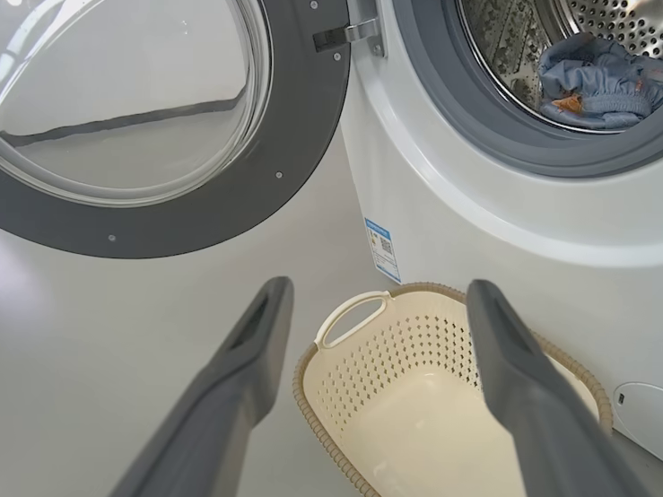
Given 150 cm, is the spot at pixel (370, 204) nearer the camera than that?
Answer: Yes.
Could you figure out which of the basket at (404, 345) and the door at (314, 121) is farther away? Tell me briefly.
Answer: For the basket at (404, 345) versus the door at (314, 121), the deeper object is the basket.
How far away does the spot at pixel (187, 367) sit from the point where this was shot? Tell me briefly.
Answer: In camera coordinates, the spot at pixel (187, 367) has a depth of 70.3 cm.
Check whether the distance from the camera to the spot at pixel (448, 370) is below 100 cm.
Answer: Yes.
